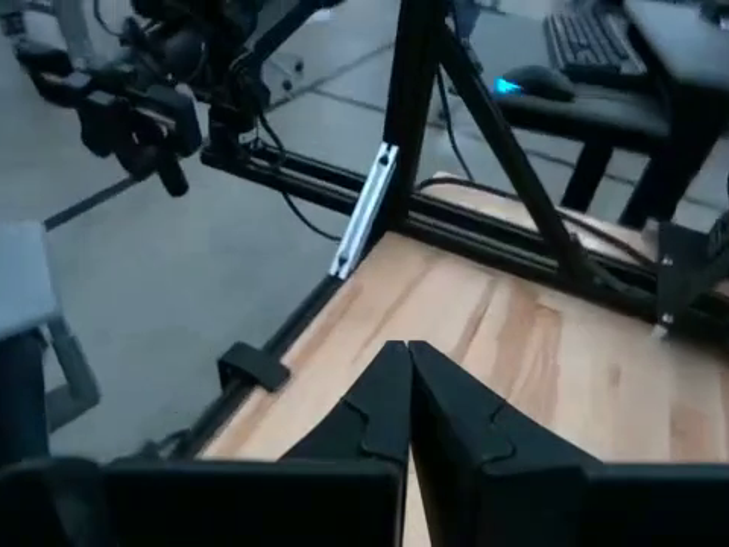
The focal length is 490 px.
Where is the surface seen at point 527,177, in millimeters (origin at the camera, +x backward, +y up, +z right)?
(-499, 97, 165)

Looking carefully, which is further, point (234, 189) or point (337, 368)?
point (234, 189)

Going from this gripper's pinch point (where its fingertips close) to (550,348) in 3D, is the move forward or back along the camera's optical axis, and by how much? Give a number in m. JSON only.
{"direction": "forward", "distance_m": 0.367}

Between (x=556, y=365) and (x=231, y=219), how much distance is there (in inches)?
70.62

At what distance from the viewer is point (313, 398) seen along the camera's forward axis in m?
0.408

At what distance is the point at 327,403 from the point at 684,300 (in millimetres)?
377

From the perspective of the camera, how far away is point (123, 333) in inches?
60.78

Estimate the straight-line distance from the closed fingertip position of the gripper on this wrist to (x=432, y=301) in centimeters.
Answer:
40.9

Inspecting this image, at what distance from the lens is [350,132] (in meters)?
2.741

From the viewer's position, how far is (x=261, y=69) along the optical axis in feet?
2.090

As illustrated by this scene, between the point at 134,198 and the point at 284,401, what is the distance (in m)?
2.004

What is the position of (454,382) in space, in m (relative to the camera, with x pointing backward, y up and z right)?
(-0.082, -0.018, 0.015)

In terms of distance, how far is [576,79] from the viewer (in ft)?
2.924

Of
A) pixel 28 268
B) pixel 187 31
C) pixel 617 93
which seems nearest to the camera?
pixel 187 31

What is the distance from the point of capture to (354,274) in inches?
21.07

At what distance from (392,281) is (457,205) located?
0.160 metres

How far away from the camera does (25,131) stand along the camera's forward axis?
2.445 meters

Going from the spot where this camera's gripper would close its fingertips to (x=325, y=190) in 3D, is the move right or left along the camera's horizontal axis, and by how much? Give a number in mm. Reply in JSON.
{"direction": "left", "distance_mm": 59}

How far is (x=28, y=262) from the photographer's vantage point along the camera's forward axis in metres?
0.603

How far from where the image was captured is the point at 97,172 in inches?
88.55

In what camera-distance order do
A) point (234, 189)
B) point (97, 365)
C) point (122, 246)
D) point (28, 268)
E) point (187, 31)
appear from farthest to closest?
point (234, 189) > point (122, 246) > point (97, 365) > point (28, 268) > point (187, 31)

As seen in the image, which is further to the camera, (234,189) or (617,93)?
(234,189)

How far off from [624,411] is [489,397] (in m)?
0.419

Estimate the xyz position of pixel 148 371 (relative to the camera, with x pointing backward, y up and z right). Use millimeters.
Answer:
(-1439, -287, -634)

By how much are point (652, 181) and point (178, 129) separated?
2.512 feet

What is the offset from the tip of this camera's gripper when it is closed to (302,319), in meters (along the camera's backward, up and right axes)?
(-0.367, -0.026, -0.069)

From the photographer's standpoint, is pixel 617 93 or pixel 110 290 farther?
pixel 110 290
